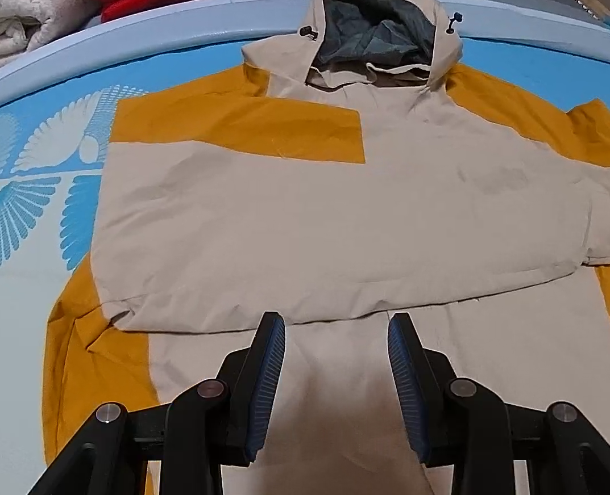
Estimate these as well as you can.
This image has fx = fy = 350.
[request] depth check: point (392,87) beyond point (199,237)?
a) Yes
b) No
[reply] a
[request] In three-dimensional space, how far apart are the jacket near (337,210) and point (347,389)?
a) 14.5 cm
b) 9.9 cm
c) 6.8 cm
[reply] a
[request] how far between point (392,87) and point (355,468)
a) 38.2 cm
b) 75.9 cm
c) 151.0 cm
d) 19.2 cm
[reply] a
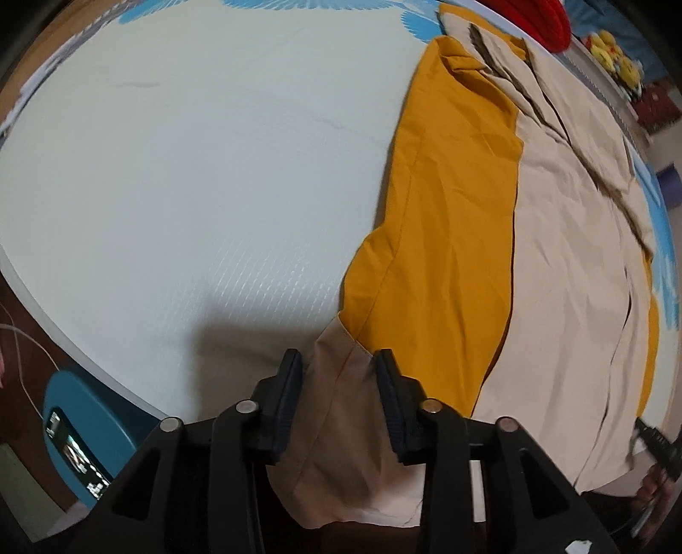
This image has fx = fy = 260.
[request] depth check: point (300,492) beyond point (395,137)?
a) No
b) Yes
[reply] a
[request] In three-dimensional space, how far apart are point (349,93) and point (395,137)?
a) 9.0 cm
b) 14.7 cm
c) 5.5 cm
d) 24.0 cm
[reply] c
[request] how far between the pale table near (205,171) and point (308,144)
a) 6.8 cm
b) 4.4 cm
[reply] a
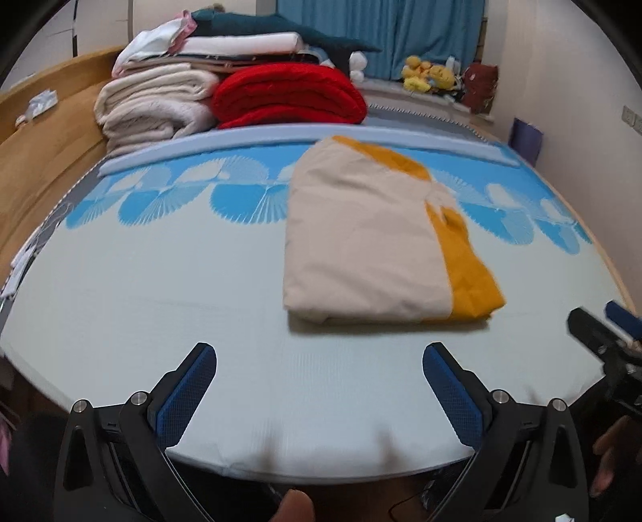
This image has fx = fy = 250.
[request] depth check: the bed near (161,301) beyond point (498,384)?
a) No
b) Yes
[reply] b
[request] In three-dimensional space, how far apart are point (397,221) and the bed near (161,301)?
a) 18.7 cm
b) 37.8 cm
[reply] b
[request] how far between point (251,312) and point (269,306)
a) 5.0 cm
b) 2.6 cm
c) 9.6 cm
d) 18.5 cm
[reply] b
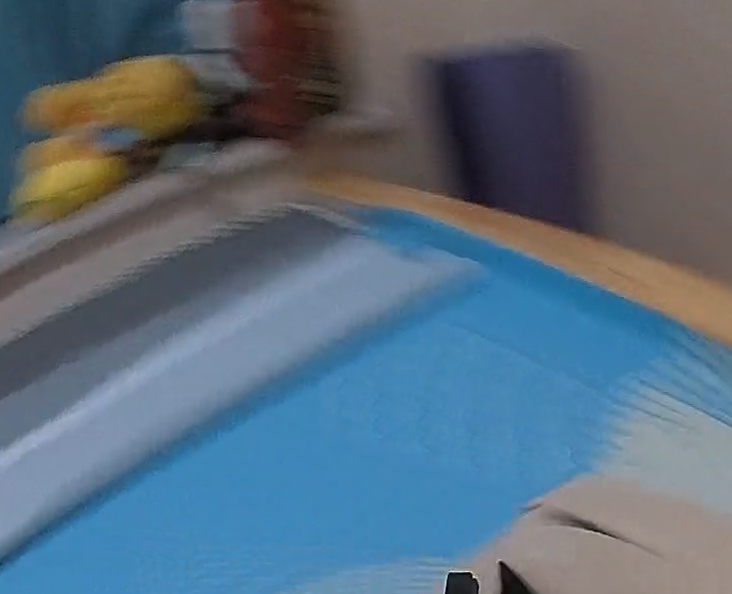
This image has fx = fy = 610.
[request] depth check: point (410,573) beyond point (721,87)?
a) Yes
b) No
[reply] b
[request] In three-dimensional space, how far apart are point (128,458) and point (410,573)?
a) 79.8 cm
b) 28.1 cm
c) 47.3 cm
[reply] b
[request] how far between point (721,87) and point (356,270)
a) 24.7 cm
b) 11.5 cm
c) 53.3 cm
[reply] c
